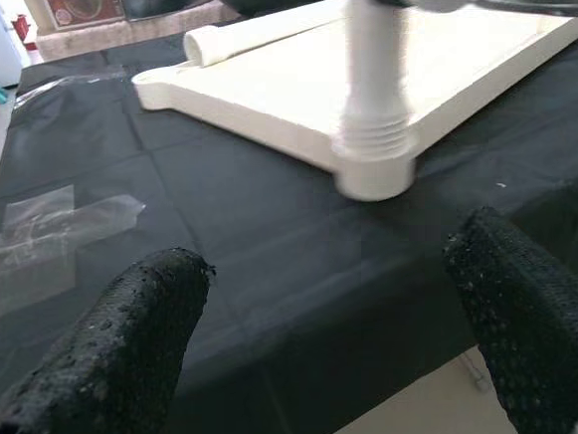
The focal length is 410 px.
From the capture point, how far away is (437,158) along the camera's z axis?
32.5 cm

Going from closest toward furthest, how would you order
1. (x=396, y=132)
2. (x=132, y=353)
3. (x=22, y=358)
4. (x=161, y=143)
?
(x=132, y=353), (x=22, y=358), (x=396, y=132), (x=161, y=143)

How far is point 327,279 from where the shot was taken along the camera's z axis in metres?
0.241

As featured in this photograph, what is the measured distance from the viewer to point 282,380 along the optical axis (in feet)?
0.734

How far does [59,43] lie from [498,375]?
1.290 meters

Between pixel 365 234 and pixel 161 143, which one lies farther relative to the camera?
pixel 161 143

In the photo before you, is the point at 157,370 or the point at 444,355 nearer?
the point at 157,370

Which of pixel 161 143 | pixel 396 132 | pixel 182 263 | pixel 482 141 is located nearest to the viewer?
pixel 182 263

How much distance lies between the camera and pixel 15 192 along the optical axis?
38.7cm

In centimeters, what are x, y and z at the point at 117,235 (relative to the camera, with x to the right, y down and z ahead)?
(-12.8, 1.4, 30.6)

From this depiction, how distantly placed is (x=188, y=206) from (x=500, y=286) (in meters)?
0.277

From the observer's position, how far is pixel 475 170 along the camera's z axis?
304mm

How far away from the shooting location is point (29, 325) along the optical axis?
24.1cm

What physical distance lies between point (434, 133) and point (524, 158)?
0.071 m

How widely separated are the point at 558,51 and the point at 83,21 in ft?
3.718

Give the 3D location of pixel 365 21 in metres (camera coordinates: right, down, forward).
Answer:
(0.043, -0.110, 0.228)

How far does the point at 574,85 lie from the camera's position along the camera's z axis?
1.311 ft

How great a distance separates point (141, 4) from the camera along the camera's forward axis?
3.644 feet

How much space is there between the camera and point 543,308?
66 mm

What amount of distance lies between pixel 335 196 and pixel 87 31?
108.3 cm

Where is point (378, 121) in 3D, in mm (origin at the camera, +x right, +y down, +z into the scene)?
(59, -62, 264)

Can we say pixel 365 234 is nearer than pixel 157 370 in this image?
No

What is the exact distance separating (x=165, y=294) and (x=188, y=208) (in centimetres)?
25.2
